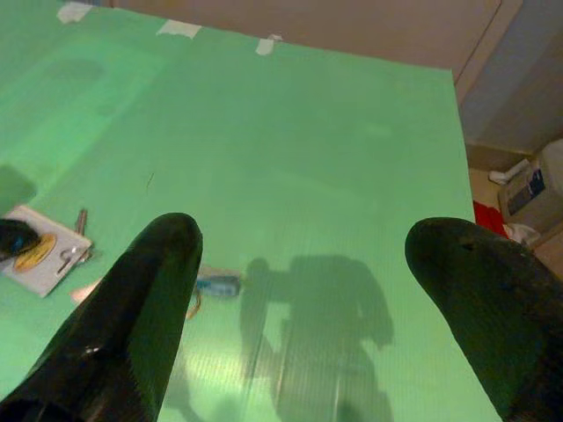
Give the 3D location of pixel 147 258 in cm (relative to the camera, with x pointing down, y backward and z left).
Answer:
(1.1, -7.5, 2.9)

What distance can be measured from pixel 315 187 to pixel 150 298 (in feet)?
0.818

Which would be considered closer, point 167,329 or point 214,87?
point 167,329

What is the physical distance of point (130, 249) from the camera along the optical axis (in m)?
0.080

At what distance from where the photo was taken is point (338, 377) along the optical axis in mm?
221

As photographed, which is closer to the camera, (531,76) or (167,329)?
(167,329)

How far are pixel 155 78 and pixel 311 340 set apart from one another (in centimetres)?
31.3

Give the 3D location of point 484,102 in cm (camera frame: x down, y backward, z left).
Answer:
(-25.5, -85.1, -49.2)

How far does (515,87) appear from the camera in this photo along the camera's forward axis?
0.809 meters

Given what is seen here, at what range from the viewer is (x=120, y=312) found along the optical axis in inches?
2.41

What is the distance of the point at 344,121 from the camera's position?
364mm

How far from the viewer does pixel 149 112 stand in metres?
0.348

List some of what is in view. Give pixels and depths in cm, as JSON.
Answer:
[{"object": "blue tag", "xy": [215, 284], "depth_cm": 24.1}]

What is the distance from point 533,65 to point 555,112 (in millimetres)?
151

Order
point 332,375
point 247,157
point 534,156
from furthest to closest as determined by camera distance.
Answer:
point 534,156
point 247,157
point 332,375

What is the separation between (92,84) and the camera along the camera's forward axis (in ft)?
1.203

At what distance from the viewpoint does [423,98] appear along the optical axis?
398 millimetres

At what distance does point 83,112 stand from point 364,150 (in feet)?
0.900
